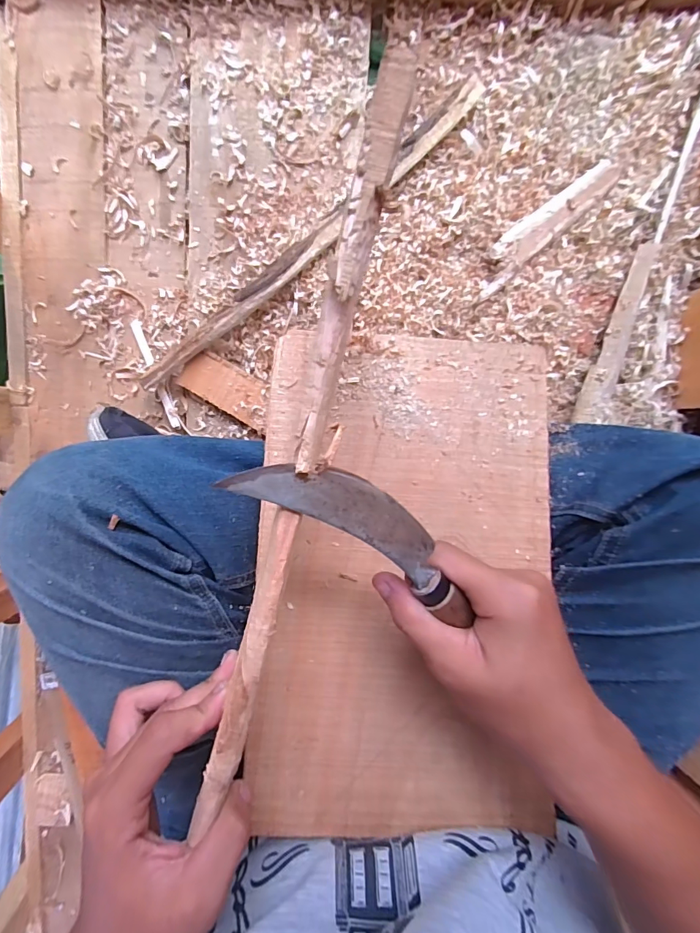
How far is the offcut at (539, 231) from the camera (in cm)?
42.3
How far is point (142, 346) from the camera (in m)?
0.451
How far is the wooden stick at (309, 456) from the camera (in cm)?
17.3
